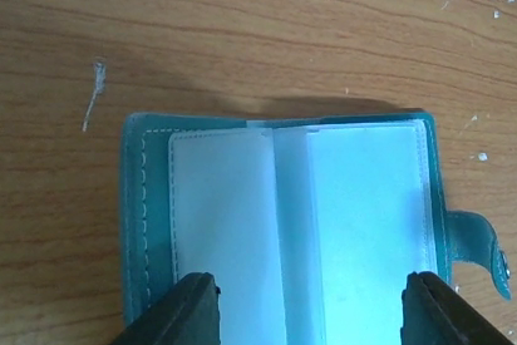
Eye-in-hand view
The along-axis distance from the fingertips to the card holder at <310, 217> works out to 52 mm.
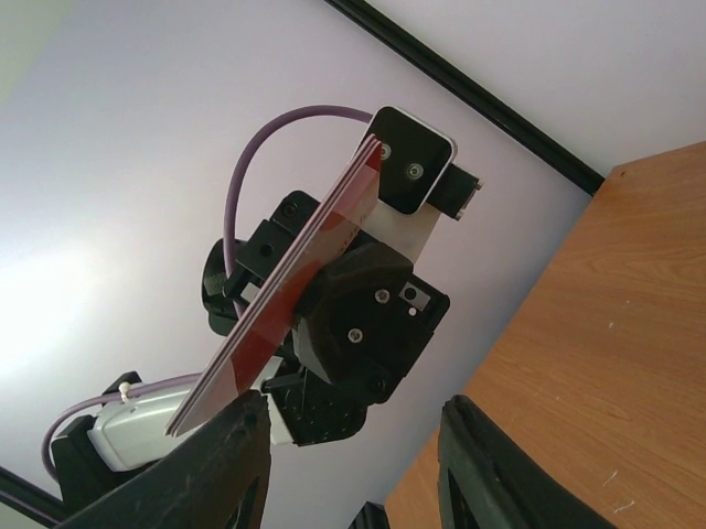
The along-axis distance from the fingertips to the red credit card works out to 16 mm.
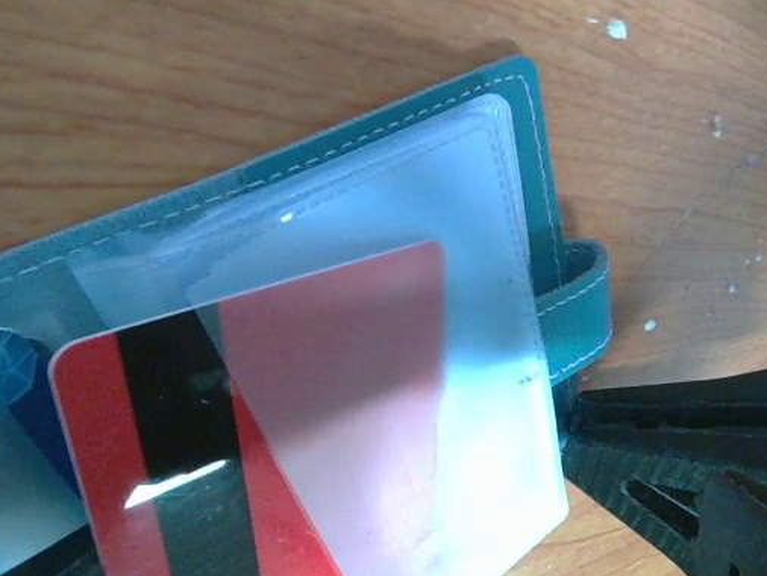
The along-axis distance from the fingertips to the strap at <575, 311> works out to 32 mm.
